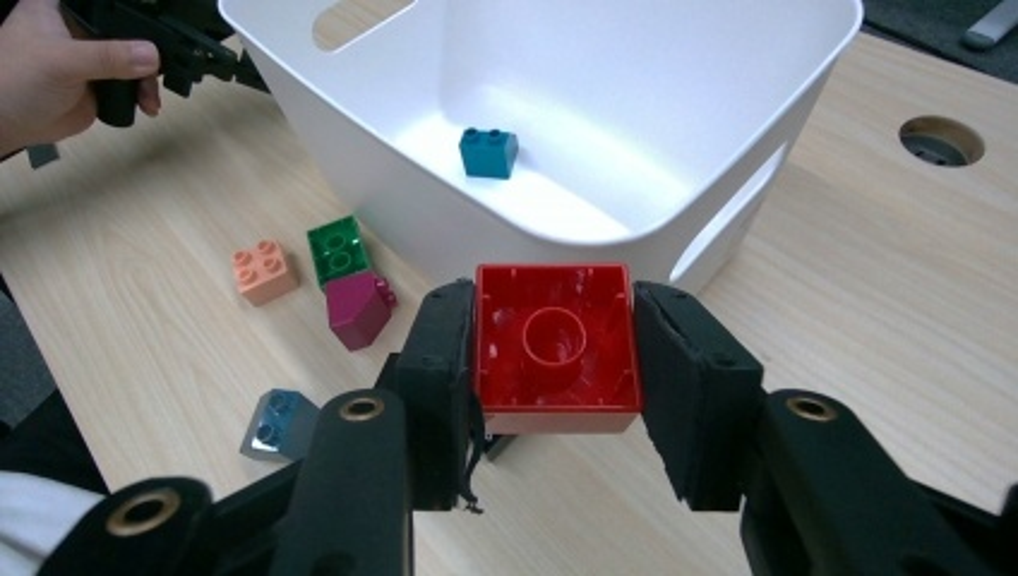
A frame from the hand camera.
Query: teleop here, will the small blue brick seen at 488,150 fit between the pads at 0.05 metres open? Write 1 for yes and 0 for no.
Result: 1
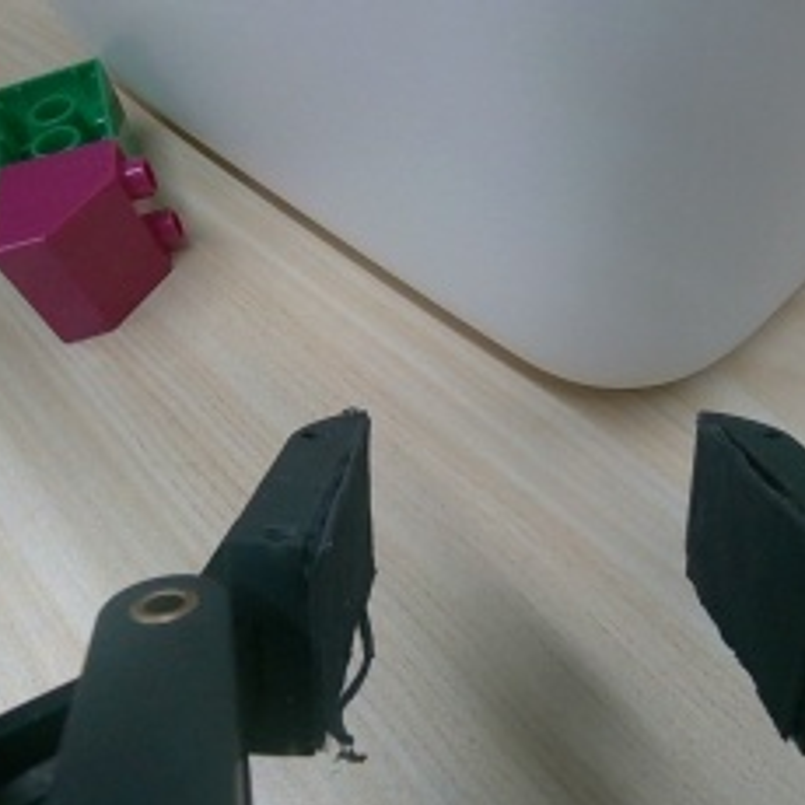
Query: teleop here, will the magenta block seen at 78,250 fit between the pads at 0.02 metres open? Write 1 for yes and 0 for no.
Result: 0
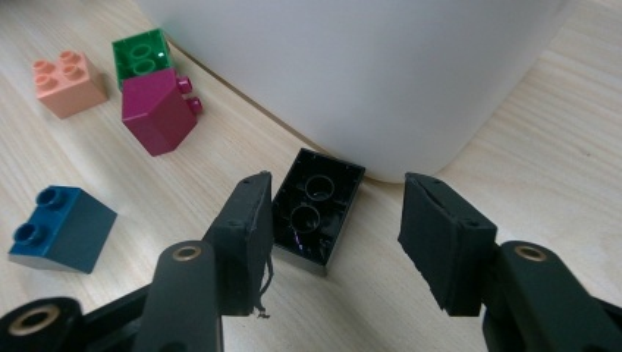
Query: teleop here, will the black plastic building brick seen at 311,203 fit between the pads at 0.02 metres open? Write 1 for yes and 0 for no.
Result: 0
